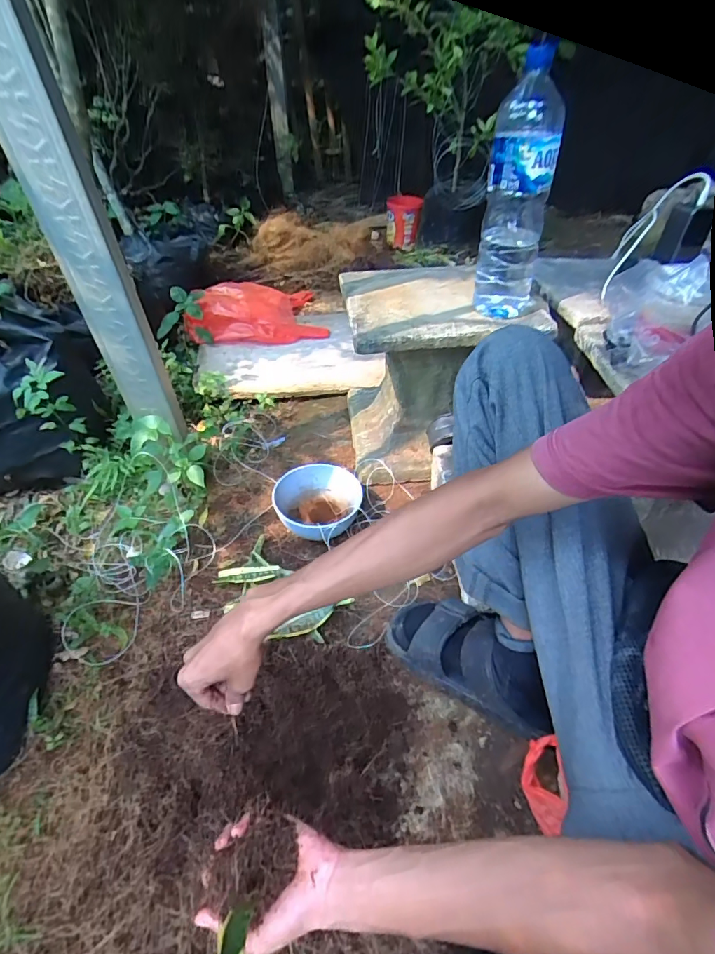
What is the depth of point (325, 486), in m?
0.76
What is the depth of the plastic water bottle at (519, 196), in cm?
63.8
